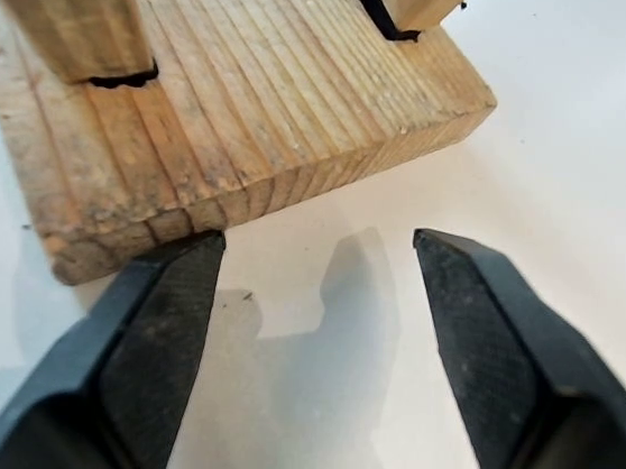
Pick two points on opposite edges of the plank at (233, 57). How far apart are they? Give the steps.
Physical size ≈ 12.4 cm
Opposite edges: (7, 141), (363, 10)
Size in pixels = √((363 - 7)² + (141 - 10)²) = 379 px
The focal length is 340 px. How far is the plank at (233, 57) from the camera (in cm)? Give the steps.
Depth = focal length × physical size / size in pixels = 340 × 12.4 / 379 = 11.1 cm
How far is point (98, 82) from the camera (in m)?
0.086
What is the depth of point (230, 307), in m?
0.099
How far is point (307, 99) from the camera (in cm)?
10.6
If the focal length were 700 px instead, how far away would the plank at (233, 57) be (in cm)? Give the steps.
Depth = focal length × physical size / size in pixels = 700 × 12.4 / 379 = 22.9 cm
